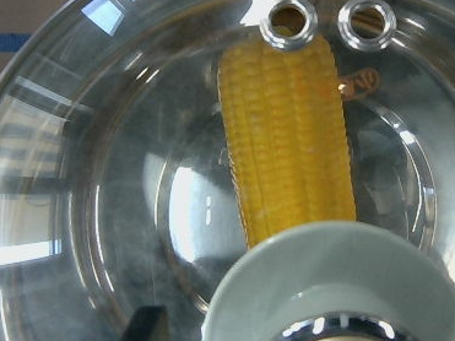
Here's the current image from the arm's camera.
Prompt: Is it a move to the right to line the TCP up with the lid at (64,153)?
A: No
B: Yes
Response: A

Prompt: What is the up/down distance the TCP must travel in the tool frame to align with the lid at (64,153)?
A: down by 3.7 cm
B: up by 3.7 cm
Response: B

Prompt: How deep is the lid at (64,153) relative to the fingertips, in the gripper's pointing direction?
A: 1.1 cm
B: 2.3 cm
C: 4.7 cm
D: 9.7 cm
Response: C

